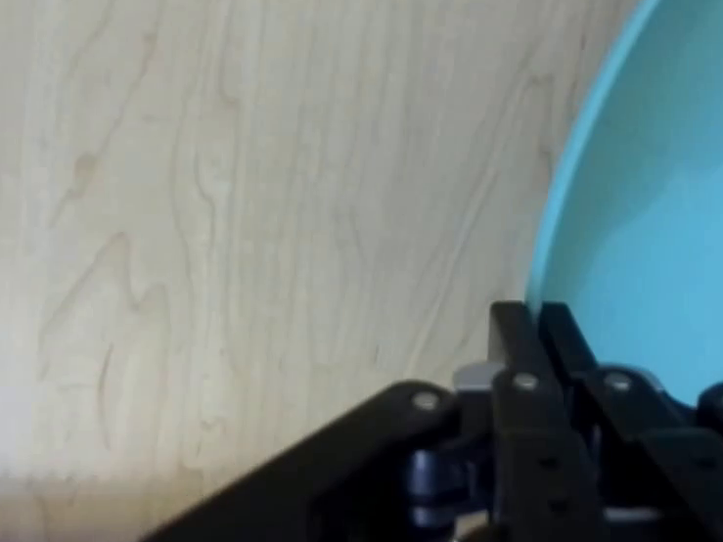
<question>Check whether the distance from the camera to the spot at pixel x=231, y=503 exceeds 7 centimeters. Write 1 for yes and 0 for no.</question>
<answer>1</answer>
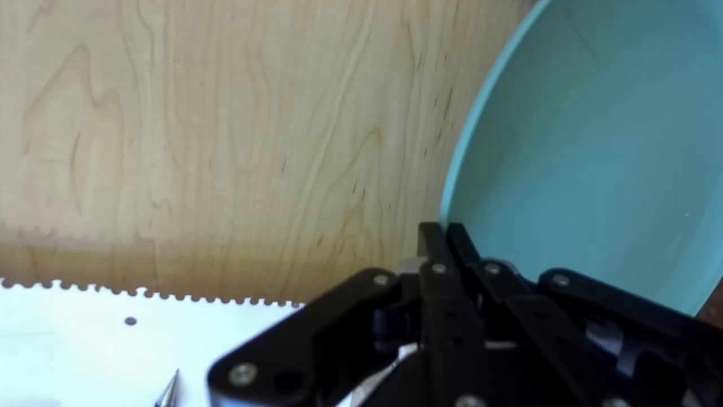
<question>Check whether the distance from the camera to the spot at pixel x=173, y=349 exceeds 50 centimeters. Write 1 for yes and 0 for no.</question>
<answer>0</answer>
